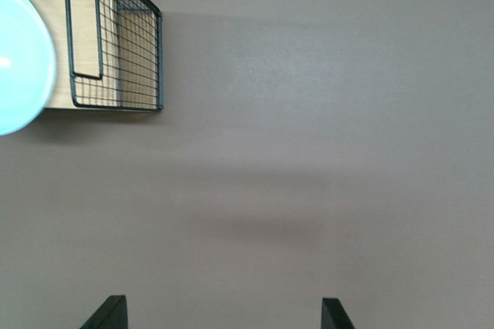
The distance from the fingertips to the light blue plate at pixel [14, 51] is 0.418 metres.
